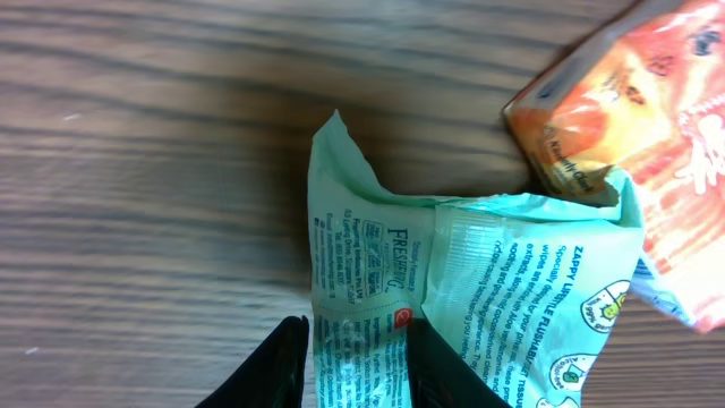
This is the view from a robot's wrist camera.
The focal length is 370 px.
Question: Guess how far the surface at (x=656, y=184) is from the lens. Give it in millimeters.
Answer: 91 mm

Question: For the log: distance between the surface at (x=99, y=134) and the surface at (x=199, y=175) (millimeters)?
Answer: 27 mm

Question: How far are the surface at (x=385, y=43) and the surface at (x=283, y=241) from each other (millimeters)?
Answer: 59 mm

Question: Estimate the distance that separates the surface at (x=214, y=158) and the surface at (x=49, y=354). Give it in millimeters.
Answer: 80 mm

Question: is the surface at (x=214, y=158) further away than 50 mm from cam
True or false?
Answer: true

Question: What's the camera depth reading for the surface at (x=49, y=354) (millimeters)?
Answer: 109 mm

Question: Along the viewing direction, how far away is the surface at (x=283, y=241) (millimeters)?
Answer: 104 mm

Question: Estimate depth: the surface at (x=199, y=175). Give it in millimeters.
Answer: 98 mm

